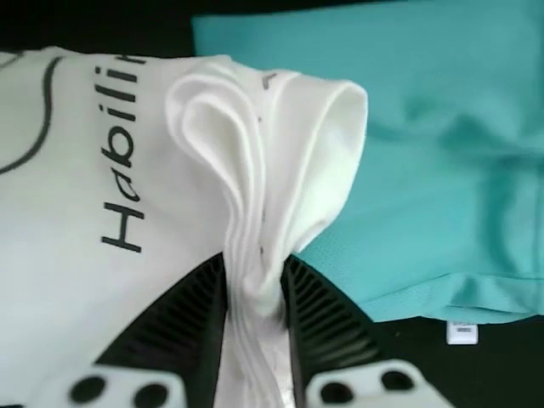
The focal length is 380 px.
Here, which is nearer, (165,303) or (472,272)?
(165,303)

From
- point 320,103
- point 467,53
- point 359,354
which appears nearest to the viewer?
point 359,354

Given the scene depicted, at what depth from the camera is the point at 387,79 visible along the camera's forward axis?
17.0 cm

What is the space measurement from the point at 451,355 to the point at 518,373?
3.9cm

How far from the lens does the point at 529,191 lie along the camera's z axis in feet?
0.584

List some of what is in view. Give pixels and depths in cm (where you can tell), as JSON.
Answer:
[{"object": "teal shirt", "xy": [424, 145], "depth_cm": 17.6}, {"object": "white shirt", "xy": [93, 213]}]

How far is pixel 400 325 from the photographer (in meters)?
0.204

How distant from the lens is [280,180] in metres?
0.119

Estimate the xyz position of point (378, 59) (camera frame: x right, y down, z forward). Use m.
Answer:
(0.048, -0.061, 0.170)

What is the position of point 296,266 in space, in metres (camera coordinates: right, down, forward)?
(0.009, 0.021, 0.118)

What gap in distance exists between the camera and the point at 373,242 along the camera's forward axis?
0.591ft

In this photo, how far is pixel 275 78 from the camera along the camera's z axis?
4.68 inches

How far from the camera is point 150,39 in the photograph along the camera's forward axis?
177 millimetres

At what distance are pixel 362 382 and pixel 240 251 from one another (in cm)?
5.7

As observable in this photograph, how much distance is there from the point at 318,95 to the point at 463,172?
100 millimetres

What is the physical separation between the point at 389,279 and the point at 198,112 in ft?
0.398

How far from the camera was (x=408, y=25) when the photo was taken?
16.9 cm

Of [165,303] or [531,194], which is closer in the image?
[165,303]
